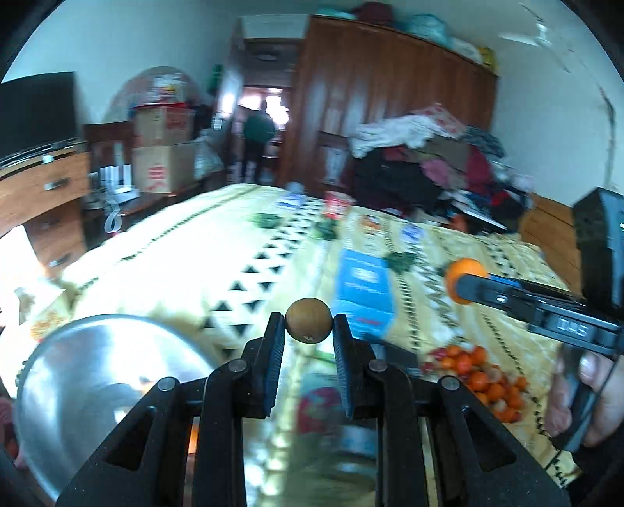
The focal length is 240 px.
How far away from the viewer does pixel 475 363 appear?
1.220 ft

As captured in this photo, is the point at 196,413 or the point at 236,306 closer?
the point at 196,413

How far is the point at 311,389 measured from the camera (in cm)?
29.5

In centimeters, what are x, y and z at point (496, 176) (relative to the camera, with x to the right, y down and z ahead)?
(130.0, -58.9, 123.9)

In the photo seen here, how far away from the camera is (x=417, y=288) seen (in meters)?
0.696

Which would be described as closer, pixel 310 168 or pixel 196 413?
pixel 196 413

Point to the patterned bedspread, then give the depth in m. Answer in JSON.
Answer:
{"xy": [187, 257], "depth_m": 0.556}

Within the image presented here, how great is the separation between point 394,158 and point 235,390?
66.98 inches

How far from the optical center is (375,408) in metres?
0.065

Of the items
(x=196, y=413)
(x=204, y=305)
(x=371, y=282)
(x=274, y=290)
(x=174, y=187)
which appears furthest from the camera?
(x=174, y=187)

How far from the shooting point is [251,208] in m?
0.955

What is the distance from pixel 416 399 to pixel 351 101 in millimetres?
2219

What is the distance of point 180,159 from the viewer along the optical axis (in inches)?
55.43

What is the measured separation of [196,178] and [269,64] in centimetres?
322.5

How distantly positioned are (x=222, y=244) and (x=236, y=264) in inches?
4.28

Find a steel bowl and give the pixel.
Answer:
(82,386)

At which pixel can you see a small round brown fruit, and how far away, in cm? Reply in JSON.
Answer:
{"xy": [309, 320], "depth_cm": 11.5}

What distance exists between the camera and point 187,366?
0.253 m

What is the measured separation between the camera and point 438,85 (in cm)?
149.5

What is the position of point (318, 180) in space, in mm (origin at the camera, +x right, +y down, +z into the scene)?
(59, -706, 2051)
